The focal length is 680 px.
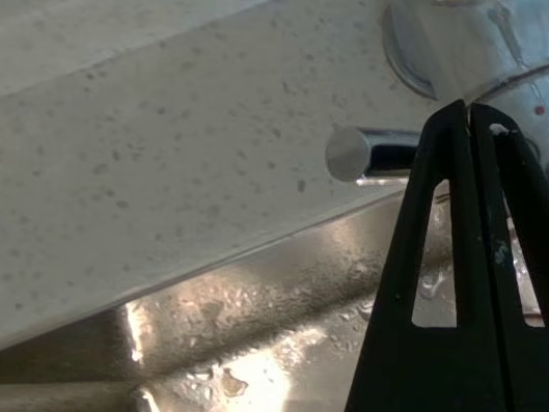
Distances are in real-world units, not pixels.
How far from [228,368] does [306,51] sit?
252 millimetres

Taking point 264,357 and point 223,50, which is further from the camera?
point 264,357

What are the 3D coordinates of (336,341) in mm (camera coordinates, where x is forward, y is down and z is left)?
(431, 84, -40)

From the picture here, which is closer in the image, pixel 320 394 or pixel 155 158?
pixel 155 158

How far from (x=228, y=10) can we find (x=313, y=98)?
0.150 feet

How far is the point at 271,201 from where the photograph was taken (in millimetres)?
243

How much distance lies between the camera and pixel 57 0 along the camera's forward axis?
227 millimetres

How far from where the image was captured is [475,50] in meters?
0.164

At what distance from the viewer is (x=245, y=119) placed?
0.249m

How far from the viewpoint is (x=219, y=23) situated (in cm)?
25.6

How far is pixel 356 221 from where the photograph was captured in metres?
0.250

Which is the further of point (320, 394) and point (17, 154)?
point (320, 394)

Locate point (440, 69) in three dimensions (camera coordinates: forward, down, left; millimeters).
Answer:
(176, -37, -45)

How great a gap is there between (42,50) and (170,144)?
5.3 cm

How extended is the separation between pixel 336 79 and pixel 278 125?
27 mm

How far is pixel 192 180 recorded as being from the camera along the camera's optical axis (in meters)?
0.249

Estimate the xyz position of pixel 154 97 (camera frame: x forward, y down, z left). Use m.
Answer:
(0.255, -0.040, 0.042)

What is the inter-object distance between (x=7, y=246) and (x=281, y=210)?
0.314 ft

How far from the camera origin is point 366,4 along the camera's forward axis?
0.248 meters

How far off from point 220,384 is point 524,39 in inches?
13.14

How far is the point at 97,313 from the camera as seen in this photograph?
0.831 ft
